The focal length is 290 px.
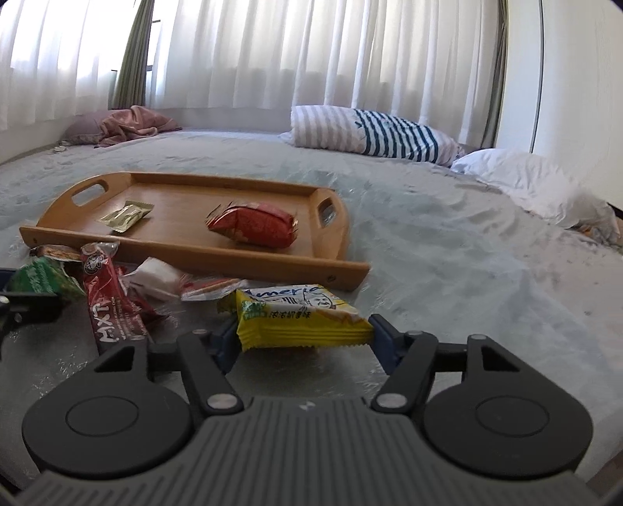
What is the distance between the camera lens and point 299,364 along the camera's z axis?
0.161 meters

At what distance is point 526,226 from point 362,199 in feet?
1.529

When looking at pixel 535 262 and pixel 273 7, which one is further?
pixel 273 7

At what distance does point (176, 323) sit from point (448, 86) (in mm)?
1934

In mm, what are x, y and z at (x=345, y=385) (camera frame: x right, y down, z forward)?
(20, 76, 149)

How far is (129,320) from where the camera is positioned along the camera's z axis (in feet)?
0.423

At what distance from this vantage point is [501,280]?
0.286 metres

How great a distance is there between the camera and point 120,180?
0.392m

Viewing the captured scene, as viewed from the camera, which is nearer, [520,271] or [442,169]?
[520,271]

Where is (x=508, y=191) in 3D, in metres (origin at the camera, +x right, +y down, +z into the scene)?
(0.780, -0.224, 0.926)

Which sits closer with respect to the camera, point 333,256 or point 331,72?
point 333,256

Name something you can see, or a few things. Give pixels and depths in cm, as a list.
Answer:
- yellow cracker packet [300, 317]: 12.1 cm

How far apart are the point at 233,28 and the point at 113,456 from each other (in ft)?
6.366

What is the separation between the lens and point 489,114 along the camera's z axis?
1.494 meters

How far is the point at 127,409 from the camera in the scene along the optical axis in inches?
1.84

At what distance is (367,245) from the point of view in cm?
30.7

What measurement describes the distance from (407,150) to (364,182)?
93.7 cm

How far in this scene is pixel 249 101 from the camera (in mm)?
1559
